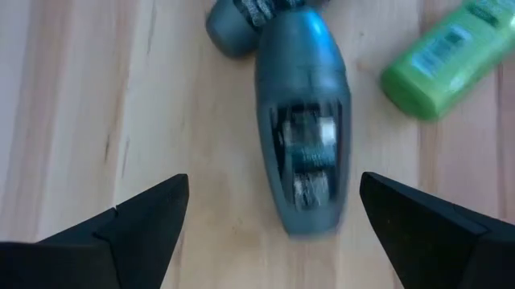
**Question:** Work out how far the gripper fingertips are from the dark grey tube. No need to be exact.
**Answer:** 1 in

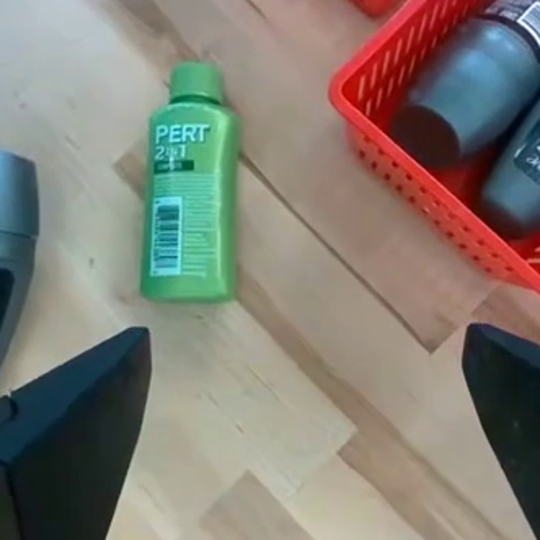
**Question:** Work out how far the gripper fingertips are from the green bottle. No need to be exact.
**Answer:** 4 in

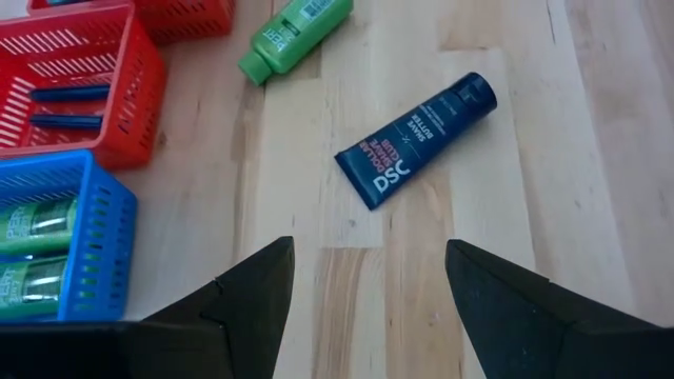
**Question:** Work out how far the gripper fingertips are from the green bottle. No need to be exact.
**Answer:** 8 in

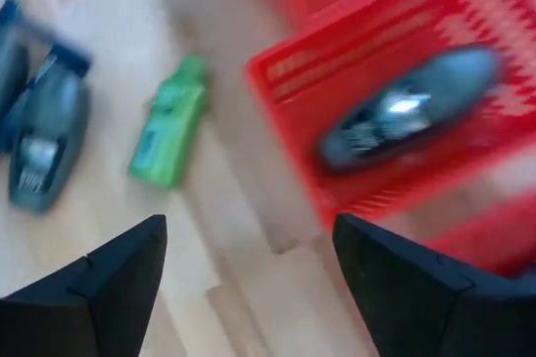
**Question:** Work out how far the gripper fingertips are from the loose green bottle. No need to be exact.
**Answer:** 5 in

